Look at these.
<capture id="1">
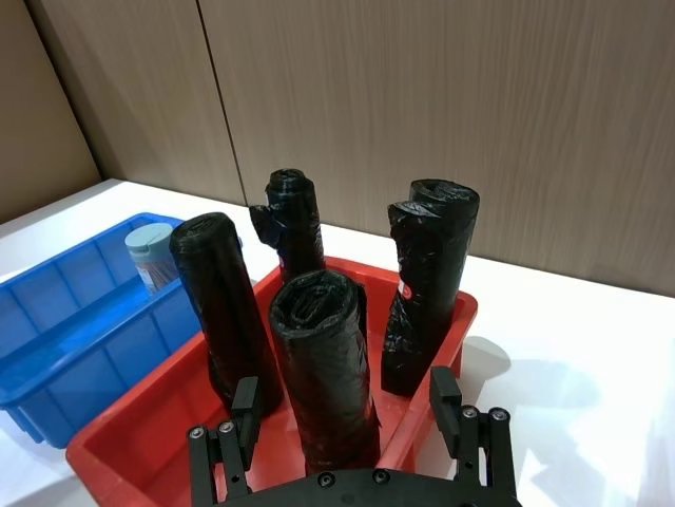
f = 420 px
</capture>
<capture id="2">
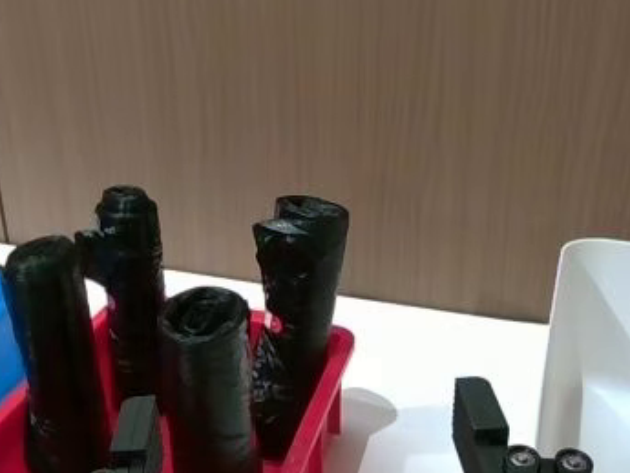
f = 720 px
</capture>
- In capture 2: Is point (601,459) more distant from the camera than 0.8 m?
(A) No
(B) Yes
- (A)
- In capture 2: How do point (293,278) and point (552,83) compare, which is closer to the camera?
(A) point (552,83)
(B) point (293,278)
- (B)
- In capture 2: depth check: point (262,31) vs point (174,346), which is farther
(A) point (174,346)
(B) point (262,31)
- (B)
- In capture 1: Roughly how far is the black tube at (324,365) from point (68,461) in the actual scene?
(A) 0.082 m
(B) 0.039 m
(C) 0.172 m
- (C)
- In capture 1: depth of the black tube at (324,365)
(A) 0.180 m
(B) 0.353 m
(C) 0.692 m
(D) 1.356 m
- (A)
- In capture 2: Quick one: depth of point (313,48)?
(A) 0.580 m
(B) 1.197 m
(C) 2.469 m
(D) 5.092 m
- (A)
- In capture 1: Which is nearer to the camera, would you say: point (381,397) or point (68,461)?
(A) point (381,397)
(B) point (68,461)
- (B)
